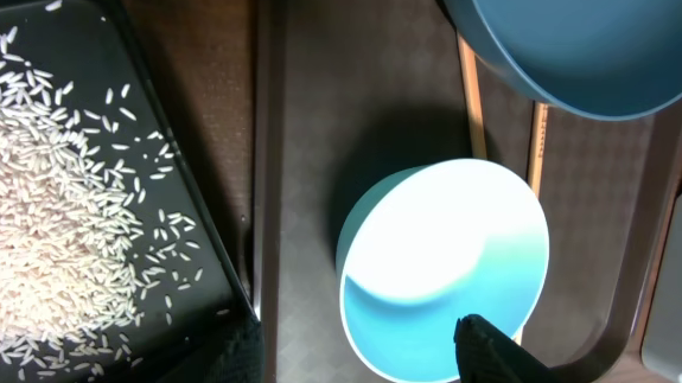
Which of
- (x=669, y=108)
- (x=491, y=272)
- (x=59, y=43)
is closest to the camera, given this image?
(x=59, y=43)

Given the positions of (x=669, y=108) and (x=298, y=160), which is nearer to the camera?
(x=298, y=160)

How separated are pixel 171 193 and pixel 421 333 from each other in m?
0.162

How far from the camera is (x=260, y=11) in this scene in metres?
0.181

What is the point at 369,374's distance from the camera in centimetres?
24.2

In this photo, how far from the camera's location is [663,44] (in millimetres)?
216

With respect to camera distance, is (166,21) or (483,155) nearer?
(166,21)

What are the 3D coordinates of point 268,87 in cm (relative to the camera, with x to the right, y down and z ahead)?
(-3.5, -5.0, 18.8)

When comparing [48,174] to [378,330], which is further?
[378,330]

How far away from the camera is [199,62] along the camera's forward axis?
179mm

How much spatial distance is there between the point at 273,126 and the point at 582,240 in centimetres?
23.8

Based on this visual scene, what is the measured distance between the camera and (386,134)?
211 millimetres

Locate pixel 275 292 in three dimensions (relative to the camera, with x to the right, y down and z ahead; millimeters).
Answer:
(-35, 55, 212)

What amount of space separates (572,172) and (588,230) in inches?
2.02

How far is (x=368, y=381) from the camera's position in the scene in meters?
0.243

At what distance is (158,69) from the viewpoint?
0.175 m

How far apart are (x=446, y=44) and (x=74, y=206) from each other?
0.655 feet

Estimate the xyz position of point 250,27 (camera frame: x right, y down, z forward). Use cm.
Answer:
(-4.2, -7.6, 18.2)

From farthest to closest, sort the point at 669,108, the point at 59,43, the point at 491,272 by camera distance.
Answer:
the point at 669,108 > the point at 491,272 > the point at 59,43

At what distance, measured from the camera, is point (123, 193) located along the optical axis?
17.9 centimetres

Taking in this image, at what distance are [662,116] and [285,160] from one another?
275 millimetres

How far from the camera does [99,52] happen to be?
0.542 feet

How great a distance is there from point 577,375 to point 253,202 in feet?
0.956
